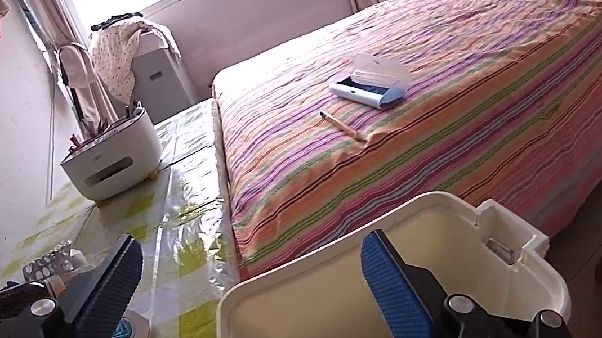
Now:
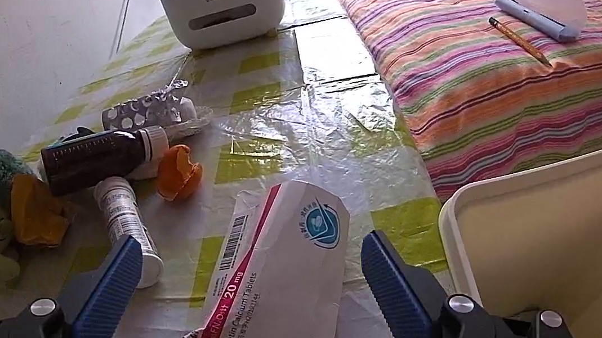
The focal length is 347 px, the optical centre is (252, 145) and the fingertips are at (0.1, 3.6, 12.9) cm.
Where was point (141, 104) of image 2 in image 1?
[44, 260]
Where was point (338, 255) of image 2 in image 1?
out of view
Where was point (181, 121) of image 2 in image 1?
[73, 269]
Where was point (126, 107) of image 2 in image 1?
[36, 263]
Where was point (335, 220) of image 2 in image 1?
[130, 326]
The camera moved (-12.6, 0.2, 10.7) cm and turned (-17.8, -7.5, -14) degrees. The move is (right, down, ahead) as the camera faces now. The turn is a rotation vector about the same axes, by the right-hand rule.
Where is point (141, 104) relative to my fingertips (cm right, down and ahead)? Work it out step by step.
In image 1: (44, 260)
Lens distortion: too large to triangulate
Depth ~ 32.4 cm
Right of the camera ~ -10.8 cm
Down from the camera ~ -3.9 cm
Offset = (right, down, depth) - fingertips = (-10.8, -3.9, 32.4) - (0.1, 3.6, 12.9) = (-10.9, -7.5, 19.5) cm
Between the fingers? no
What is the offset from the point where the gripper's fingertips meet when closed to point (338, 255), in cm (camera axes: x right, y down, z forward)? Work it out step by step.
In image 1: out of view, so can't triangulate
Depth ~ 15.8 cm
Right of the camera ~ 4.2 cm
Down from the camera ~ 5.3 cm
Offset = (right, down, depth) - fingertips = (4.2, 5.3, 15.8) - (0.1, 3.6, 12.9) = (4.1, 1.7, 2.9) cm
Between the fingers? no
